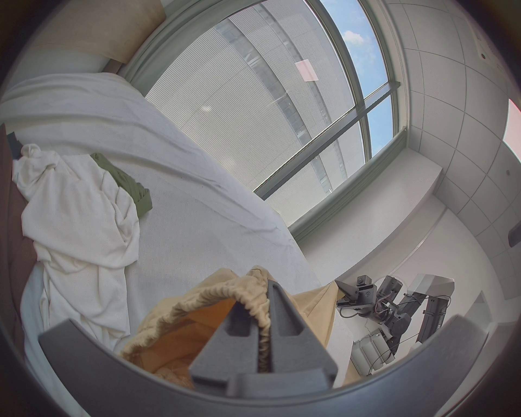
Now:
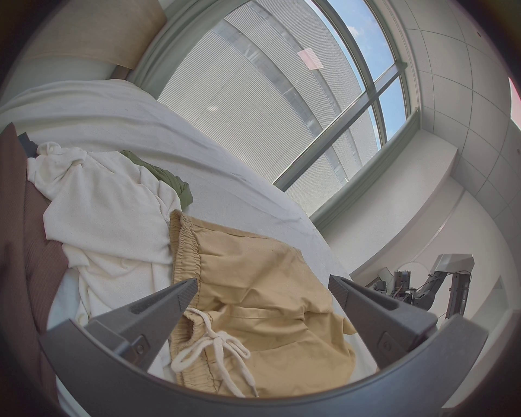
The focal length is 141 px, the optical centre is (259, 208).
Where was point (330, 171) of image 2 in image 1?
[316, 181]
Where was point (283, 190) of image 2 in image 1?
[264, 197]
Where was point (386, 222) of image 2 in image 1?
[366, 236]
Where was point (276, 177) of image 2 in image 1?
[259, 184]
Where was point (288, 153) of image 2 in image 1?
[272, 161]
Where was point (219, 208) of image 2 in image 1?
[182, 215]
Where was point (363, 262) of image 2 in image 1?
[341, 273]
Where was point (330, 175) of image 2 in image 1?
[314, 185]
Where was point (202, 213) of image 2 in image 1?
[161, 219]
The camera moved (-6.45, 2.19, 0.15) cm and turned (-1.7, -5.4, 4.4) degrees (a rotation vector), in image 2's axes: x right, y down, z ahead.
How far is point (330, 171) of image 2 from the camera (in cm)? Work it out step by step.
Same point in image 1: (316, 181)
Lens distortion: too large to triangulate
Estimated depth ≈ 154.8 cm
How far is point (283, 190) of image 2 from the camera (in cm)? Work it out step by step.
Same point in image 1: (264, 197)
Lens distortion: small
With the camera's turn undone = (264, 197) rotated by (1.7, 5.4, -4.4) degrees = (276, 192)
Disparity in x = 276 - 283 = -7 px, too small to triangulate
Estimated depth ≈ 148.4 cm
